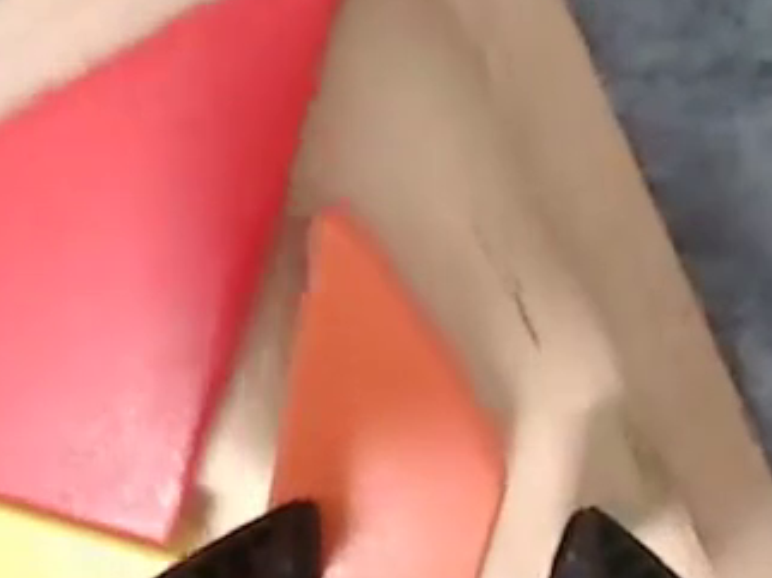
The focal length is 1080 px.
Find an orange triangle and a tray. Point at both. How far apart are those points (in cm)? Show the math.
Orange triangle: at (396, 478), depth ~ 12.7 cm
Tray: at (648, 346), depth ~ 11.2 cm
Difference across the image ~ 3.0 cm
Depth difference = 12.7 - 11.2 = 1.5 cm
Distance = sqrt(difference across the image**2 + depth difference**2) = sqrt(3.0**2 + 1.5**2) = 3.4 cm
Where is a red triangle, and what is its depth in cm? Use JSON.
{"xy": [51, 336], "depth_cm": 12.2}
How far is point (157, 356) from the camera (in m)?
0.122
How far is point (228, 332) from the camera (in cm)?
12.1
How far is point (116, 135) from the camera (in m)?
0.113
